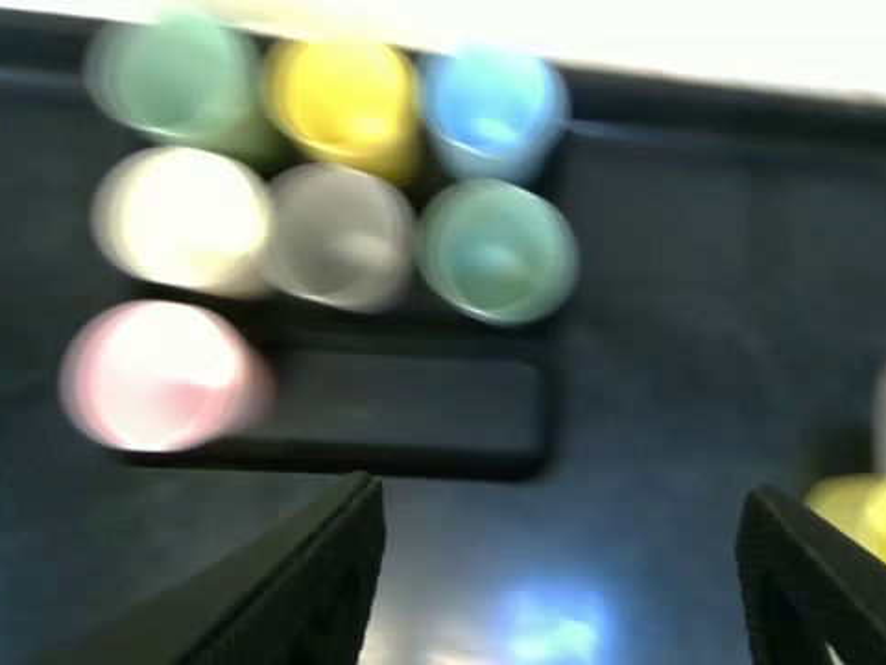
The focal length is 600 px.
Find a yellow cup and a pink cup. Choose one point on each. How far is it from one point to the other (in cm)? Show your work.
Yellow cup: pixel (342, 84), depth: about 34.6 cm
Pink cup: pixel (165, 377), depth: about 31.2 cm
Offset across the image: about 18.7 cm
Depth offset = 34.6 - 31.2 = 3.4 cm
Distance = sqrt(offset across the image^2 + depth offset^2) = sqrt(18.7^2 + 3.4^2) = 19.0 cm
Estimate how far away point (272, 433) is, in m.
0.379
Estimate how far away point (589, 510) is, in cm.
39.6
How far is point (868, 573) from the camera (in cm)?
6.8
